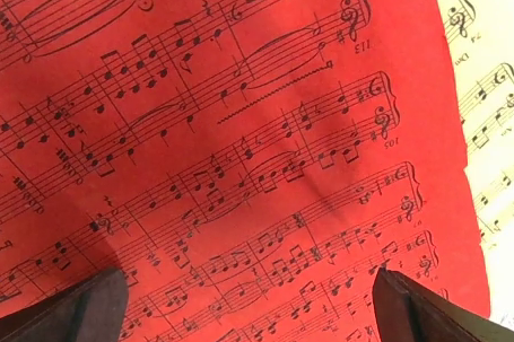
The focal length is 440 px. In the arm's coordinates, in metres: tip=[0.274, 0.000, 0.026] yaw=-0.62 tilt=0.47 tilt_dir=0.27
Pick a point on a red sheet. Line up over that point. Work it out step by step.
Red sheet: pixel (186, 173)
Going straight down, the gripper lands at: (238, 260)
Offset right in the picture ≈ -0.016 m
Offset up in the picture ≈ 0.036 m
Picture right, in the arm's axes = (cos(yaw), sin(yaw)) = (cos(-0.62), sin(-0.62)) = (0.814, -0.581)
Picture up, in the arm's axes = (-sin(yaw), cos(yaw)) = (0.581, 0.814)
Move = offset right · picture right + offset up · picture up = -0.016 · (0.814, -0.581) + 0.036 · (0.581, 0.814) = (0.008, 0.039) m
Goal = tip + move = (0.274, 0.000) + (0.008, 0.039) = (0.282, 0.039) m
Length of the move = √(0.008² + 0.039²) = 0.040 m
Already lined up (within 0.02 m)? 0.040 ≥ 0.02, so no
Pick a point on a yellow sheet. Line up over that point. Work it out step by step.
Yellow sheet: pixel (513, 117)
Going straight down, the gripper lands at: (238, 260)
Offset right in the picture ≈ 0.107 m
Offset up in the picture ≈ 0.043 m
Picture right, in the arm's axes = (cos(yaw), sin(yaw)) = (cos(-0.62), sin(-0.62)) = (0.814, -0.581)
Picture up, in the arm's axes = (-sin(yaw), cos(yaw)) = (0.581, 0.814)
Move = offset right · picture right + offset up · picture up = 0.107 · (0.814, -0.581) + 0.043 · (0.581, 0.814) = (0.112, -0.027) m
Goal = tip + move = (0.274, 0.000) + (0.112, -0.027) = (0.386, -0.027) m
Length of the move = √(0.112² + (-0.027)²) = 0.115 m
Already lined up (within 0.02 m)? 0.115 ≥ 0.02, so no
